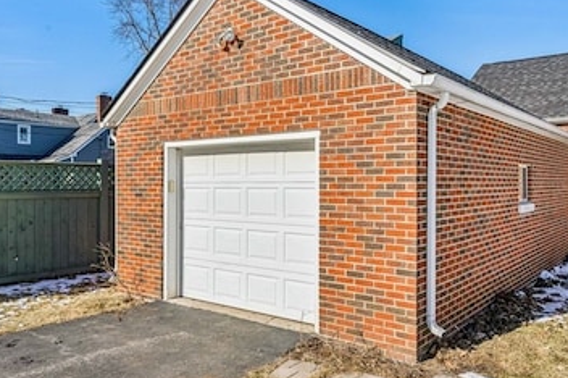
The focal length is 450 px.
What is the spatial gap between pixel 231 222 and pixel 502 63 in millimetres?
16418

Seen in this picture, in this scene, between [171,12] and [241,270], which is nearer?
[241,270]

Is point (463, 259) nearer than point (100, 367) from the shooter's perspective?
No

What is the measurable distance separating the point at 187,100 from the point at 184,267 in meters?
2.50

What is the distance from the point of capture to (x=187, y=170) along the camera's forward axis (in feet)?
22.7

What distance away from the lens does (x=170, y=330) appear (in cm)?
563

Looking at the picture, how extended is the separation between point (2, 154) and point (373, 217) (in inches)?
1076

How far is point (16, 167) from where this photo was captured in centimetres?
821

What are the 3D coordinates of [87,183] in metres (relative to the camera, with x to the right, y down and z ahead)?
(-3.87, -0.12, 9.18)

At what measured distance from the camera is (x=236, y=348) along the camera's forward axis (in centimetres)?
498

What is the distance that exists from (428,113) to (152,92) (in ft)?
14.4

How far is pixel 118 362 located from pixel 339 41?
408cm

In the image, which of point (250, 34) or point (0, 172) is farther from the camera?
point (0, 172)

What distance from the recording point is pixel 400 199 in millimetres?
4542

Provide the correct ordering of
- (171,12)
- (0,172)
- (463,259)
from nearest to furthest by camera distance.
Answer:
1. (463,259)
2. (0,172)
3. (171,12)

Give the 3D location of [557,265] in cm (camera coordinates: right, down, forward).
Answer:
(592, 165, 960)

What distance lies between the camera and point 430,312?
184 inches

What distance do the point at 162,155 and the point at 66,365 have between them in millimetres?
3268

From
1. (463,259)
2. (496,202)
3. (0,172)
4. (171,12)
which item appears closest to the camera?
(463,259)

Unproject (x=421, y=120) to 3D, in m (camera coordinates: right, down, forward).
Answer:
(1.41, -0.70, 4.57)

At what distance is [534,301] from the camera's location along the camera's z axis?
668cm

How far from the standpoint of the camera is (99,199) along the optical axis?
9.30 meters

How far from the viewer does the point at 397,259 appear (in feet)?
15.0
